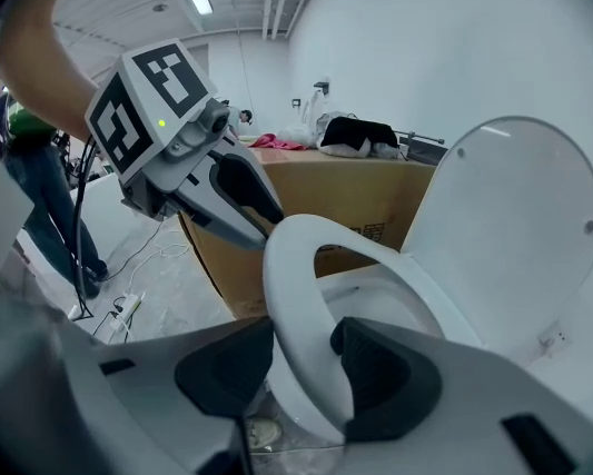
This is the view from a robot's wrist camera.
**From the viewpoint of this shot, is point 221,287 under 110 cm away?**
Yep.

**Tell me: point 366,175 or point 194,284, which is nearer the camera?**
Point 366,175.

**Point 381,102 vs point 399,156, which is nearer the lens?**
Point 399,156.

